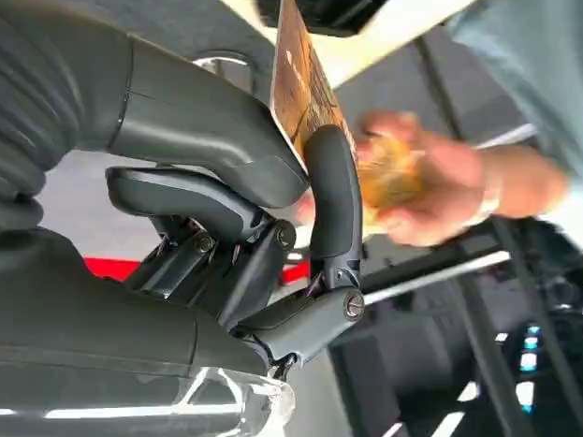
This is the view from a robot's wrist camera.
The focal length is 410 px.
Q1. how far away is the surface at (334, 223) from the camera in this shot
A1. Approx. 13.5 centimeters

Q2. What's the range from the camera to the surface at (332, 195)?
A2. Approx. 13.5 centimeters

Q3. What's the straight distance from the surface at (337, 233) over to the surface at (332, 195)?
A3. Approx. 1.3 centimeters

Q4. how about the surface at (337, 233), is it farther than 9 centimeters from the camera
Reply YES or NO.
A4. YES

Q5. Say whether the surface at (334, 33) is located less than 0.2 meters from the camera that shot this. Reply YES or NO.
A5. NO

